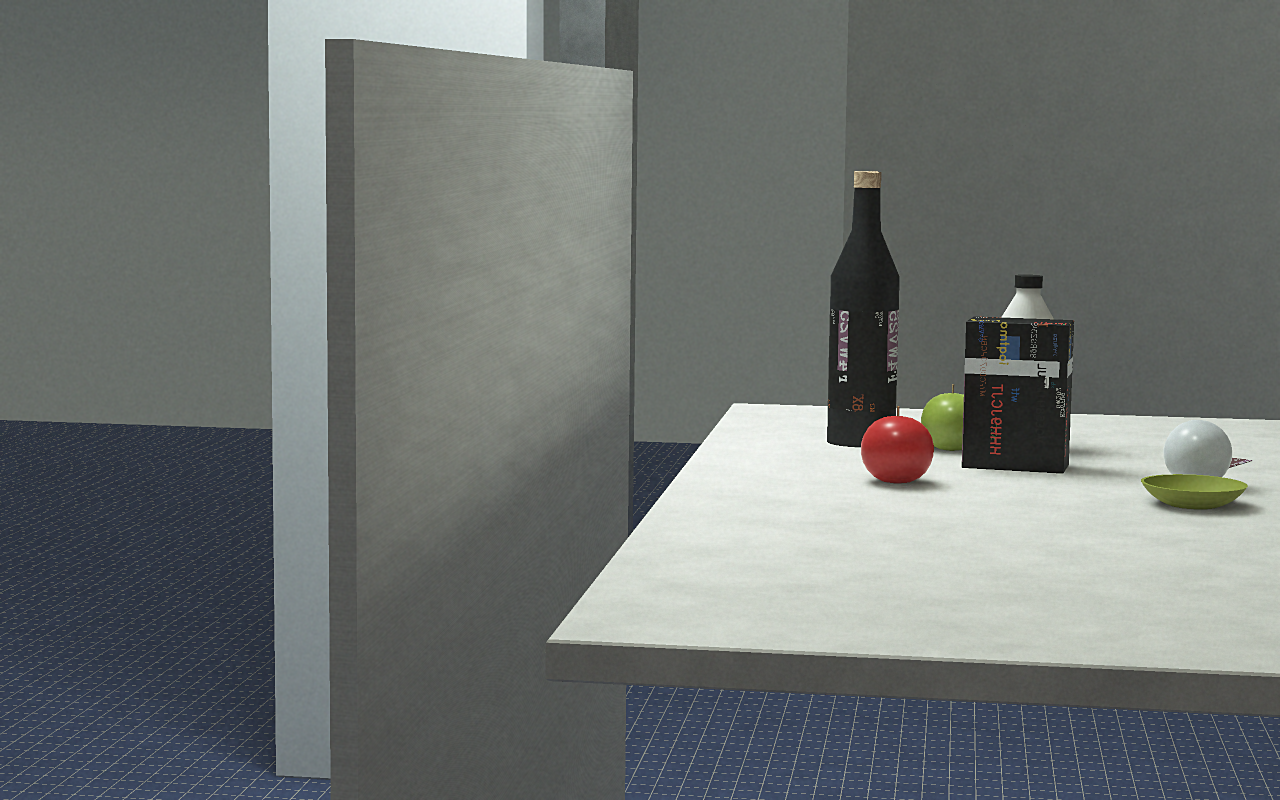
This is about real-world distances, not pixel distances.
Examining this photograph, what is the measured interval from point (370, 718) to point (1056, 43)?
495.6cm

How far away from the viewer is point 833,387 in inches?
95.86

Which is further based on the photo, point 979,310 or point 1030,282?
point 979,310

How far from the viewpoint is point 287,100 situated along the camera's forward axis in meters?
3.27

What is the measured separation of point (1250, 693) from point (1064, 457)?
806mm

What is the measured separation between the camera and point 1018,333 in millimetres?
2259

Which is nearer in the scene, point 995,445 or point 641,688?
point 995,445

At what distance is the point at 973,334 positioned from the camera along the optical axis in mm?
2272

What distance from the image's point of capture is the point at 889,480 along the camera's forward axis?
85.79 inches

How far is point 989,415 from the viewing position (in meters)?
2.28

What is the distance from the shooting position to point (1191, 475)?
2.13 m

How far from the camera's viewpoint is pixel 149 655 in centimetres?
415.6

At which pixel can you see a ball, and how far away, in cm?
(1198, 449), 216.1 cm

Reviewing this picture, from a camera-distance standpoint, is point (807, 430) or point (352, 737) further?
point (807, 430)

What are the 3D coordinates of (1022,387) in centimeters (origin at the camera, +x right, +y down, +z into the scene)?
(39.4, -1.3, 226.5)

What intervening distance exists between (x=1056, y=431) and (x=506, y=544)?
1.962 ft

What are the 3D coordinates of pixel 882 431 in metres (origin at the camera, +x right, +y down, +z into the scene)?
(0.239, 0.031, 2.169)

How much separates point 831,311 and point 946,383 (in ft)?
14.45

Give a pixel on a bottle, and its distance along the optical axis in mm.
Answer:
(862, 323), 2405 mm
